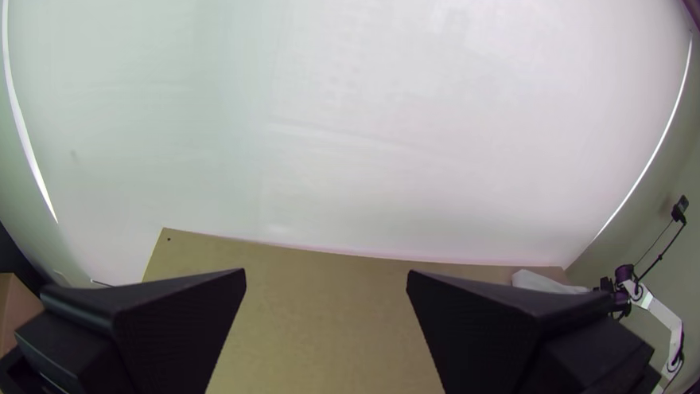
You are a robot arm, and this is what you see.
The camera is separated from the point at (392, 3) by 28 cm.
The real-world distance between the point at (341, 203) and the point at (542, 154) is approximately 43 cm.
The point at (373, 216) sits 52 cm from the camera.
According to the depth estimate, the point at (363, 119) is 39 cm from the camera.
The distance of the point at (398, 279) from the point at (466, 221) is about 20 cm.
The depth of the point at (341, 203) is 50 cm.
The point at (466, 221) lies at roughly 57 cm from the camera.
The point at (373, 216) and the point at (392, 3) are 37 cm apart.
